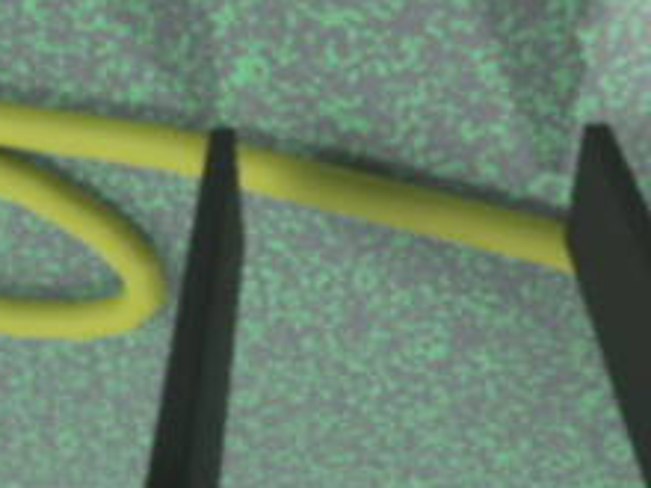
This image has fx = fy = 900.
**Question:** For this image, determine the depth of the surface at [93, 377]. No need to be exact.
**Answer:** 0.19m.

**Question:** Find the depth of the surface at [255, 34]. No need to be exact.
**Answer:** 0.12m.

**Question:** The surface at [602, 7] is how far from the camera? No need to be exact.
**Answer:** 0.11m.

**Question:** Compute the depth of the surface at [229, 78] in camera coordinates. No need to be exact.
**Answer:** 0.13m.

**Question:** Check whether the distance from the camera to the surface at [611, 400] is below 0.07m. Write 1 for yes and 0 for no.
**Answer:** 0

